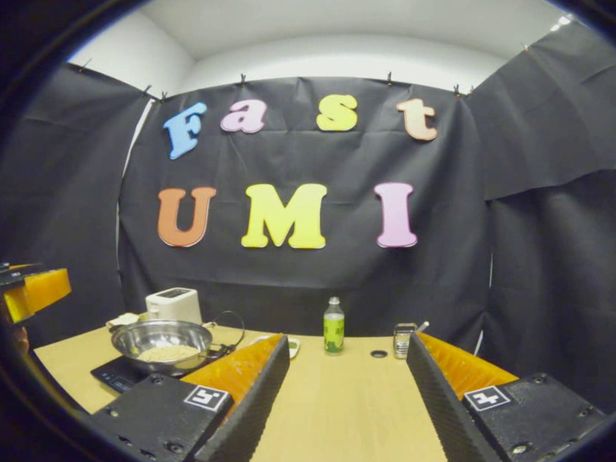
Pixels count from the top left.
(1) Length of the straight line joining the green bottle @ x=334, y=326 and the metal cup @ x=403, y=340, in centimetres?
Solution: 20.9 cm.
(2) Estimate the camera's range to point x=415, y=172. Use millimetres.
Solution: 973 mm.
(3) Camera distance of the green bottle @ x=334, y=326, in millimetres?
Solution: 645 mm.
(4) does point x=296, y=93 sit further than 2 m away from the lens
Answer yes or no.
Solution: No.
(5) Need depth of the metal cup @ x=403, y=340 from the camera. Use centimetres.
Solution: 58.8 cm.
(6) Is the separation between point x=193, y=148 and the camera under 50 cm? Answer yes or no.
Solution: No.
